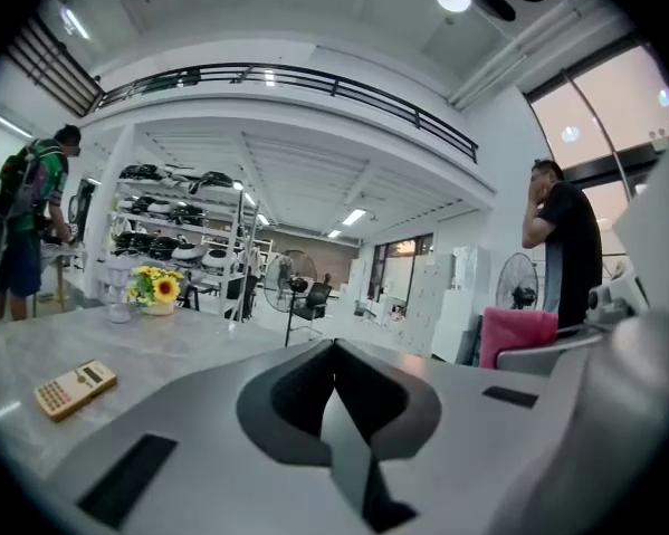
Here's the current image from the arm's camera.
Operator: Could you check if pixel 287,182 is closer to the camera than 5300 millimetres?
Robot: Yes.
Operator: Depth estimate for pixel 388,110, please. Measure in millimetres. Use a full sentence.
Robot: Pixel 388,110 lies at roughly 1801 millimetres from the camera.
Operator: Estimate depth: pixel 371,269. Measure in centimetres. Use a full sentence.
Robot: The distance from the camera to pixel 371,269 is 474.3 centimetres.
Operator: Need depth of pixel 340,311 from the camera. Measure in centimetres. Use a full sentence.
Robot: Pixel 340,311 sits 467.1 centimetres from the camera.
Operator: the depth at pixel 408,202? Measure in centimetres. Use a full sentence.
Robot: The camera sees pixel 408,202 at a depth of 318.2 centimetres.
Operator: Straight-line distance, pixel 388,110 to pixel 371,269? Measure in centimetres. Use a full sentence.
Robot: Going straight from pixel 388,110 to pixel 371,269 covers 376.3 centimetres.
